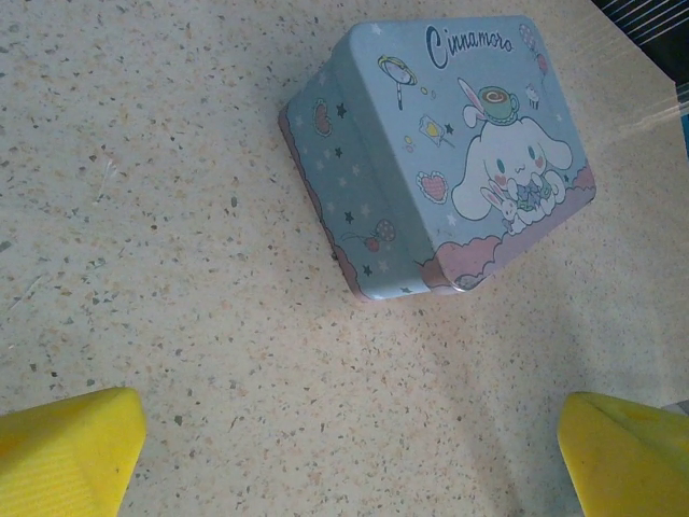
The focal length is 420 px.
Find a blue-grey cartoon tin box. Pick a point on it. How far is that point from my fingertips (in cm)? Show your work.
Where the fingertips would meet: pixel (350, 412), depth ≈ 9.3 cm
Blue-grey cartoon tin box: pixel (452, 151), depth ≈ 20.1 cm
Forward = object depth - fingertip depth = 20.1 - 9.3 = 10.8 cm
Right of the fingertips ≈ 5.1 cm
Down from the fingertips ≈ -8.5 cm
Straight-line distance = √(forward² + right² + down²) = √(10.8² + 5.1² + (-8.5)²) = 14.7 cm
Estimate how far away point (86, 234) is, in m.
0.174
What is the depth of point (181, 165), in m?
0.202
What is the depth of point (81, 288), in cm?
17.0
